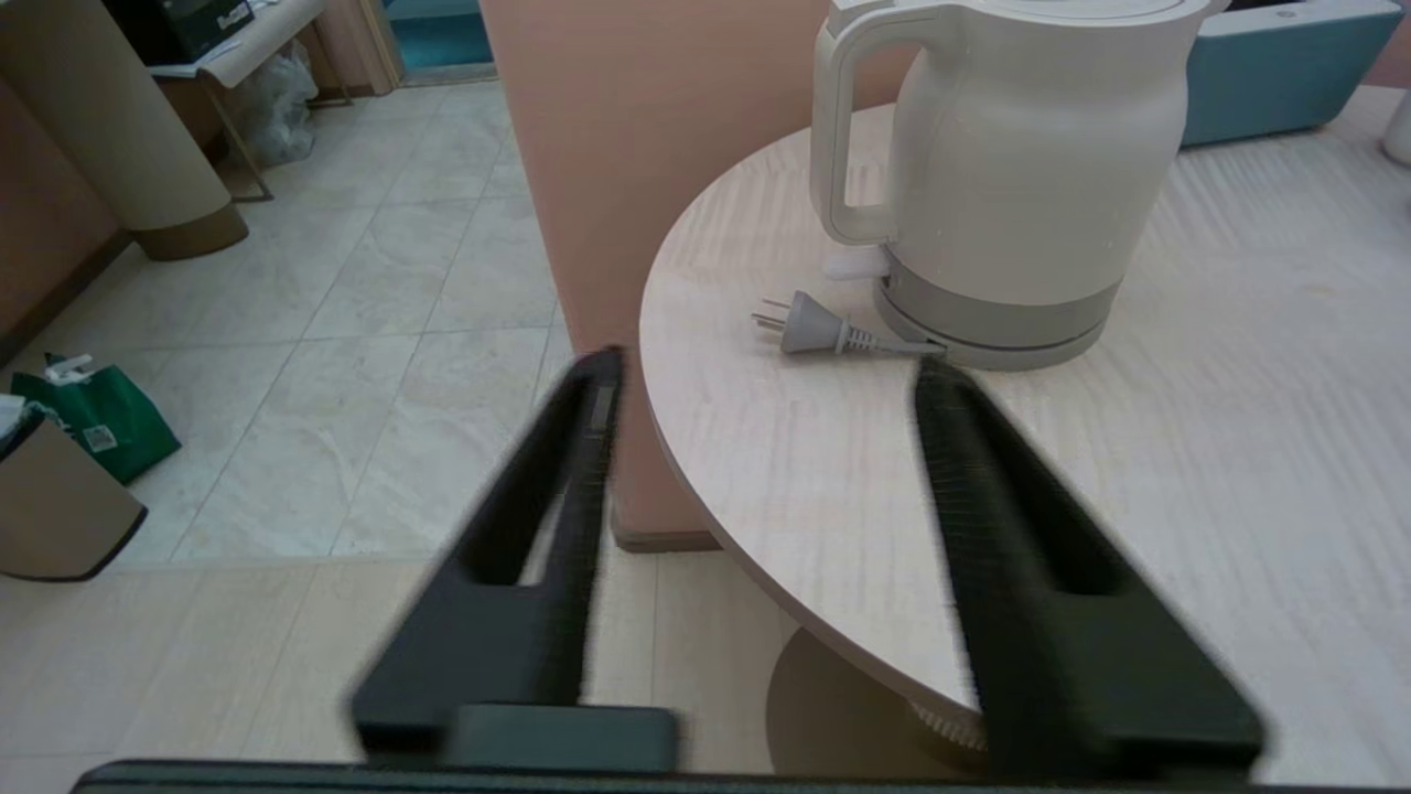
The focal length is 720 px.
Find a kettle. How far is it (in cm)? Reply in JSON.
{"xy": [1014, 188], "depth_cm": 34.7}
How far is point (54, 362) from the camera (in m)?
1.428
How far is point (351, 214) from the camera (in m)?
2.044
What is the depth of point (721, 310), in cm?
46.6
